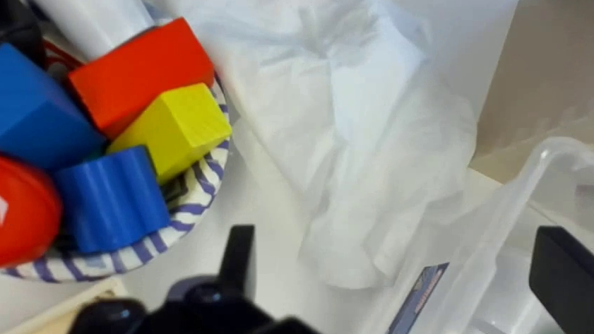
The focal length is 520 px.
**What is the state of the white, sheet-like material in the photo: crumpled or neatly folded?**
Crumpled

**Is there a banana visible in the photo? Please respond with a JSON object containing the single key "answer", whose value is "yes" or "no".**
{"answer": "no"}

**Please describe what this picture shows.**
The picture shows a crumpled white cloth or tissue on a pale surface, between a striped-rim container of colourful blocks and other objects on the left and a clear plastic container on the right, with dark gripper parts at the lower edge.

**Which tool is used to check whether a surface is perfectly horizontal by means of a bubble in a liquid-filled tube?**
A spirit level

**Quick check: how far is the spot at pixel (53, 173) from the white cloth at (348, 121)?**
5.7 in

